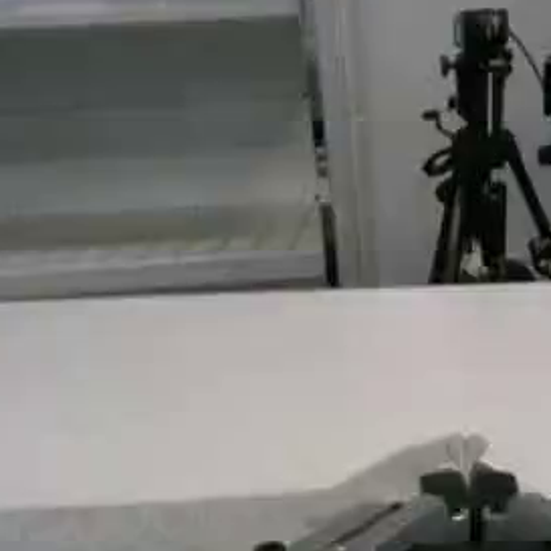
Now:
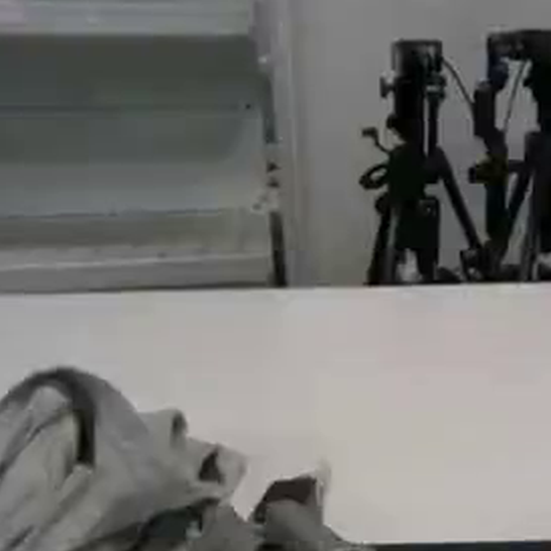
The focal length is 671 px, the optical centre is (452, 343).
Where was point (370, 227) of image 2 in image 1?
[434, 218]
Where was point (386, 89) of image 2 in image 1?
[447, 68]
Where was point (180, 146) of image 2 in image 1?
[239, 138]
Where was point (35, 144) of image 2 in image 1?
[97, 142]
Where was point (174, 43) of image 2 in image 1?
[230, 31]
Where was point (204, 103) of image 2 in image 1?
[262, 93]
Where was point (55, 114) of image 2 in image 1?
[115, 110]
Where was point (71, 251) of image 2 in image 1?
[128, 250]
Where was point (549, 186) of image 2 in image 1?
out of view
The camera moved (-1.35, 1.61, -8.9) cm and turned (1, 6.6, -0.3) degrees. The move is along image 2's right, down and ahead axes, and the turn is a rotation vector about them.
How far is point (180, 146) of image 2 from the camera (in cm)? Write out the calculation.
Match in image 1: (239, 138)
Lens distortion: small
Corrected for the turn = (239, 138) rotated by (-1, -6.6, 0.3) degrees = (153, 141)
Parallax in x = 153 - 180 = -27 px
Pixels from centre = 153 - 452 = -299 px
Depth = (focal length * move right - pixels from centre * move ahead) / parallax = (671 * (-1.35) - (-299) * (-8.9)) / (-27) = (-905.85 - 2661.1) / (-27) = -3566.95 / (-27) = 132.1 cm
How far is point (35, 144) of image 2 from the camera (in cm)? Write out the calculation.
Match in image 1: (97, 142)
Lens distortion: too large to triangulate
Estimated depth ≈ 127.5 cm
